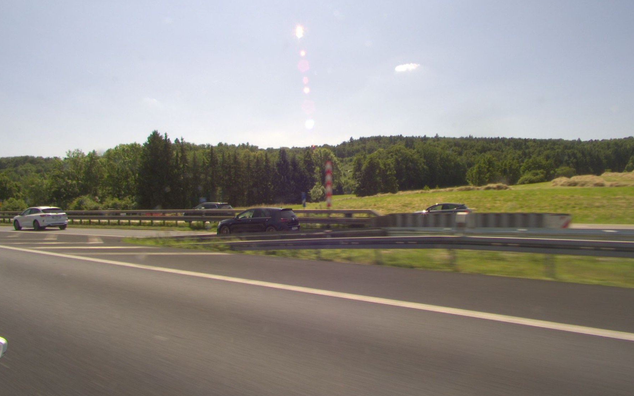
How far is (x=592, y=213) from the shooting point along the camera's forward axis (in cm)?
2728

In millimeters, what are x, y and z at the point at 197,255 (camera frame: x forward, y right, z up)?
(11024, -3768, -1739)

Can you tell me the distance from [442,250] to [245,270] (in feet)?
17.0

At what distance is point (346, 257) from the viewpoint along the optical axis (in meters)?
10.5

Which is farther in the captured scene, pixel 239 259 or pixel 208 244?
pixel 208 244

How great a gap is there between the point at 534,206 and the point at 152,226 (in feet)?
100

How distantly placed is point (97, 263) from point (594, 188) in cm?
3810

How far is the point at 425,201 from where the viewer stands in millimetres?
35240

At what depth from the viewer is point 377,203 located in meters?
37.0

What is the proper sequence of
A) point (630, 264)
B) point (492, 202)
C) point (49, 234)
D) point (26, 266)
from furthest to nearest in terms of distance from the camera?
1. point (492, 202)
2. point (49, 234)
3. point (26, 266)
4. point (630, 264)

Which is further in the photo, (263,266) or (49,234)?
(49,234)

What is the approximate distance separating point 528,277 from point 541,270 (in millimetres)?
502

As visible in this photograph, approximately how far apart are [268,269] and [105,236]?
1375cm

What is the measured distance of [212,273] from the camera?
7.90 metres

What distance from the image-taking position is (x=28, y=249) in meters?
12.6

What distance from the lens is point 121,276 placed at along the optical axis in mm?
7603

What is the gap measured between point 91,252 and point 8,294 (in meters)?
6.21

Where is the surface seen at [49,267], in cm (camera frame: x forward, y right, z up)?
(880, -673, -168)

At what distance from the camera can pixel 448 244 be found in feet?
28.1

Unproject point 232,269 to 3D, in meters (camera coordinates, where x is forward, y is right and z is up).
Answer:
(8.56, -2.07, -1.67)

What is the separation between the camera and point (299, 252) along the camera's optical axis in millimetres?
11331

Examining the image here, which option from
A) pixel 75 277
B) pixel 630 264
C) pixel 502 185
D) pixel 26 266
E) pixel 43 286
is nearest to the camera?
pixel 43 286
